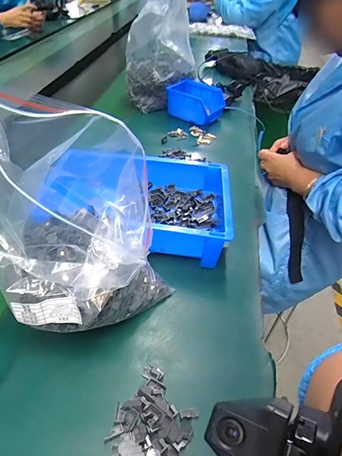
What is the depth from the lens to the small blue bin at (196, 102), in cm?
87.4
